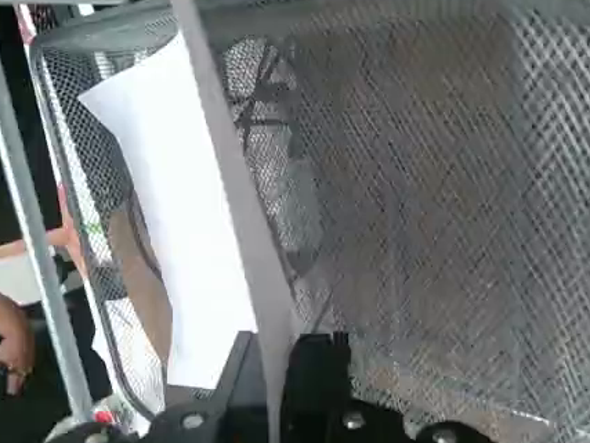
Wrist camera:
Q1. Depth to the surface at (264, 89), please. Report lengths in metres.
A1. ~0.241 m

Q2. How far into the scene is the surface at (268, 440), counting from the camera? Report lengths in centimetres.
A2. ~11.7 cm

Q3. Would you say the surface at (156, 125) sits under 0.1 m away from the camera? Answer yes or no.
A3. no

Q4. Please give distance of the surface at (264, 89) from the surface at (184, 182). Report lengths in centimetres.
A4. ~9.0 cm

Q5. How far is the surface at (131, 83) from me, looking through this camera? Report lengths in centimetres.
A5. ~30.3 cm

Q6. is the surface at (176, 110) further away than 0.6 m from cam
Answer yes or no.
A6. no

